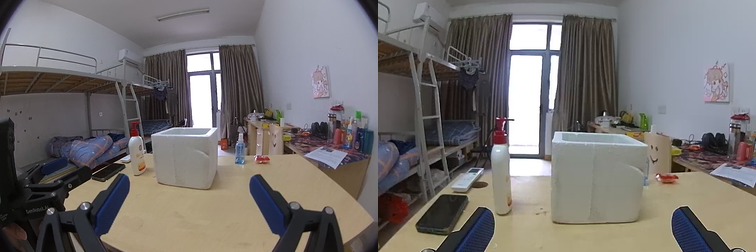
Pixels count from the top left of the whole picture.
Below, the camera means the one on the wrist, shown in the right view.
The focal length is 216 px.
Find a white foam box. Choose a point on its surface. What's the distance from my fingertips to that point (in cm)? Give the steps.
Where the fingertips would meet: pixel (582, 201), depth ≈ 13.1 cm
White foam box: pixel (596, 178), depth ≈ 39.1 cm
Forward = object depth - fingertip depth = 39.1 - 13.1 = 26.0 cm
Right of the fingertips ≈ 2.5 cm
Down from the fingertips ≈ 2.5 cm
Total distance = sqrt(forward^2 + right^2 + down^2) = sqrt(26.0^2 + 2.5^2 + 2.5^2) = 26.2 cm
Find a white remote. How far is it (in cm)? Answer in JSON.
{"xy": [467, 178], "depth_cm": 56.0}
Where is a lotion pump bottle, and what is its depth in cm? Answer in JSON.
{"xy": [501, 178], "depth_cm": 40.8}
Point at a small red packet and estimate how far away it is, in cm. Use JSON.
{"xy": [666, 178], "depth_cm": 66.5}
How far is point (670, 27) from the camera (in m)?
2.007
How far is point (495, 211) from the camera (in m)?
0.429
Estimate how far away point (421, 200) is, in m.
1.732
